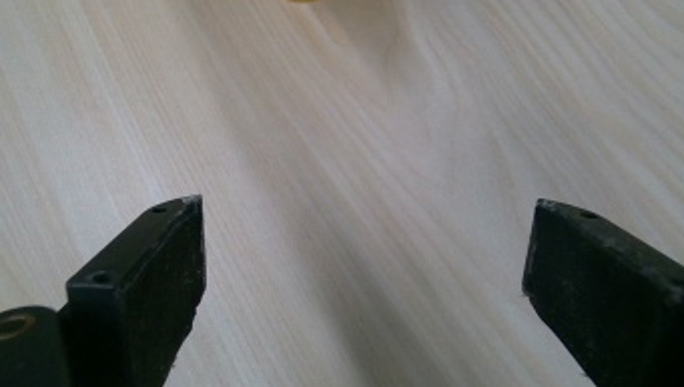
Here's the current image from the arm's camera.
Q1. How far does the camera sit from pixel (151, 321)?
[a] 18.9 centimeters
[b] 7.0 centimeters
[c] 11.5 centimeters
A1. [b]

Q2. How far does the camera sit from pixel (293, 275)?
[a] 15.4 centimeters
[b] 30.0 centimeters
A2. [a]

Q3. How far does the camera sit from pixel (187, 63)?
[a] 17.1 centimeters
[b] 33.0 centimeters
A3. [a]

Q4. How far does the camera sit from pixel (358, 93)?
[a] 16.6 centimeters
[b] 8.0 centimeters
A4. [a]

Q5. How far does the camera sit from pixel (496, 67)?
[a] 16.8 centimeters
[b] 26.4 centimeters
[c] 41.5 centimeters
A5. [a]

